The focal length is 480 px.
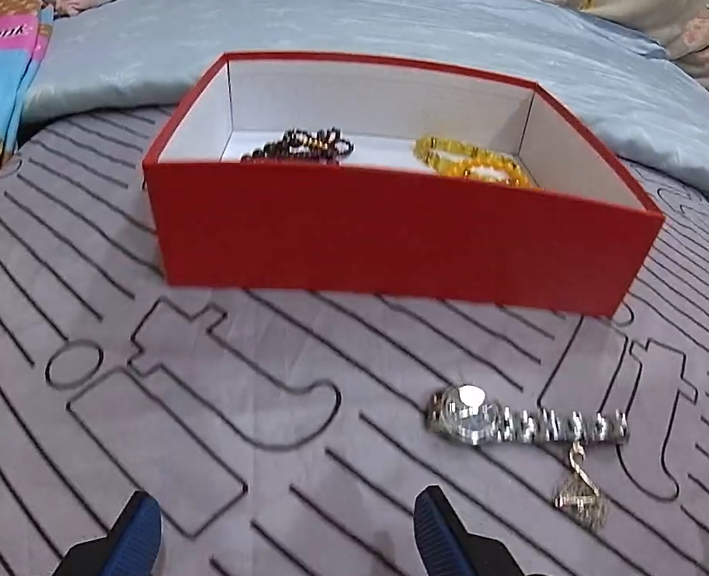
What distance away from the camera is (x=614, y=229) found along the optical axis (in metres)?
0.190

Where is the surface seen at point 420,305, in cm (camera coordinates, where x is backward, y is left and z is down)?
(-21.6, -3.0, 0.7)

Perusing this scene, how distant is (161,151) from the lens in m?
0.184

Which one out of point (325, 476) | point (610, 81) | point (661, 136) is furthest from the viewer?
point (610, 81)

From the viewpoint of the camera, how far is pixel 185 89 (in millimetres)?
353

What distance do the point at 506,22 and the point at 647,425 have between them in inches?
30.98

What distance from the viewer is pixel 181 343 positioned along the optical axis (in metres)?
0.186

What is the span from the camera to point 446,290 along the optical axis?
0.216m

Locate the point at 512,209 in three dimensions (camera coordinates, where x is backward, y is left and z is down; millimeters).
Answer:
(-184, -64, -33)

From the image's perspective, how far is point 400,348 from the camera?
0.643 feet

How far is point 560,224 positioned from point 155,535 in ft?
0.611

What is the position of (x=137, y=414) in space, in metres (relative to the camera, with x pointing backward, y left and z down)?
(-0.159, 0.080, 0.045)

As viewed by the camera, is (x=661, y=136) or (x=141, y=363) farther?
(x=661, y=136)

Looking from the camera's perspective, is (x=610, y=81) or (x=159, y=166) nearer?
(x=159, y=166)

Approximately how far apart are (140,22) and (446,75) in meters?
0.435

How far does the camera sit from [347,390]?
17.8 cm

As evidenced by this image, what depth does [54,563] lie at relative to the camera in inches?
4.41

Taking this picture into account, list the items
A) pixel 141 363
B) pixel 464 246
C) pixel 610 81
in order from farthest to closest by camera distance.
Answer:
1. pixel 610 81
2. pixel 464 246
3. pixel 141 363

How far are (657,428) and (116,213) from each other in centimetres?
30.5

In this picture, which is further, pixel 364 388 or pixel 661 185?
pixel 661 185

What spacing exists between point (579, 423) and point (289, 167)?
150 millimetres

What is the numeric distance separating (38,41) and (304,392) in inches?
21.47

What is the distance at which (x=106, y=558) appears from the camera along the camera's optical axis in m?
0.073
